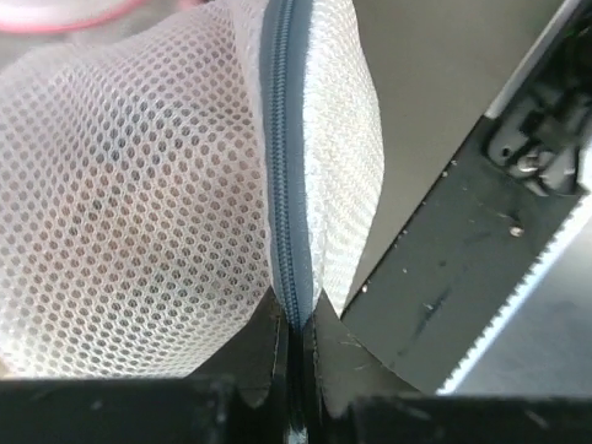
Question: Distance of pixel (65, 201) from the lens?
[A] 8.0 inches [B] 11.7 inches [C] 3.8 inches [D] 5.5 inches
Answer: D

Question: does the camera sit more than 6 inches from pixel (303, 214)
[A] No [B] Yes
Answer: A

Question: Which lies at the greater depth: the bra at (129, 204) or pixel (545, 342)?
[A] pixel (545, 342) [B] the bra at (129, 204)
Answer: A

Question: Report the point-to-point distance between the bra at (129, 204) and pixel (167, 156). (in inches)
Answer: 0.7 inches

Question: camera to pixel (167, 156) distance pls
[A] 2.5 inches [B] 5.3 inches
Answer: B

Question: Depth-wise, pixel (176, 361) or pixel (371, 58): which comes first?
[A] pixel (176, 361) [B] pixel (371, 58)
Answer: A

